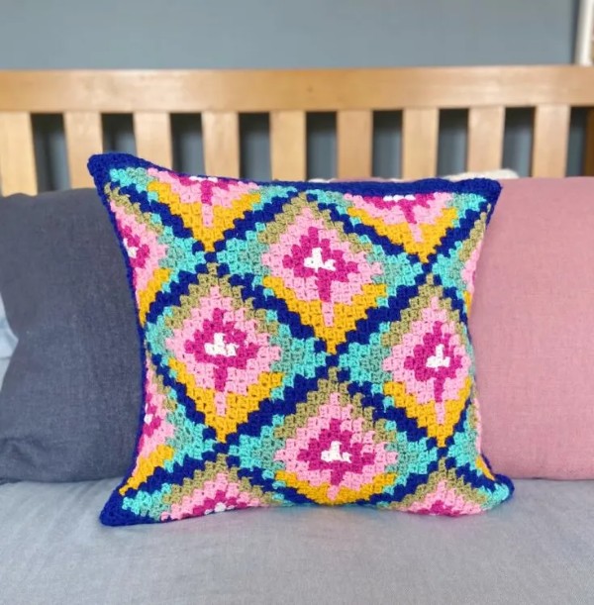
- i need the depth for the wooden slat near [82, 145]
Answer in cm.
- 146 centimetres
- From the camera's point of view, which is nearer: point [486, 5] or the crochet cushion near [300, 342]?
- The crochet cushion near [300, 342]
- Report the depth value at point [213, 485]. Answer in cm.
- 94 centimetres
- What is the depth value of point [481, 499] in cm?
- 97 centimetres
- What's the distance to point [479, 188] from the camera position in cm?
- 99 centimetres
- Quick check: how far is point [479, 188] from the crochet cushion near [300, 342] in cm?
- 26 centimetres
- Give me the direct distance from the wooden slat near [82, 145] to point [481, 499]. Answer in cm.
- 84 centimetres
